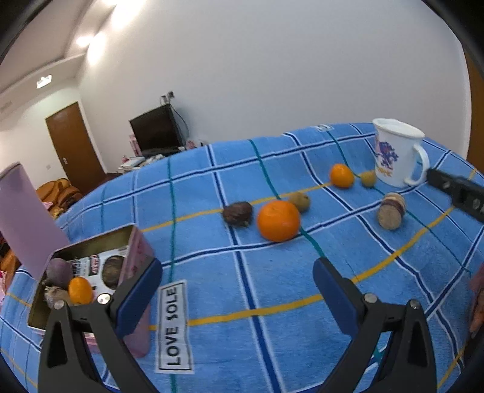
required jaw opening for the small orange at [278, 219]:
4.7 centimetres
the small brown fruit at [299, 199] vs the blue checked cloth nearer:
The blue checked cloth
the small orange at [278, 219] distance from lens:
19.0 centimetres
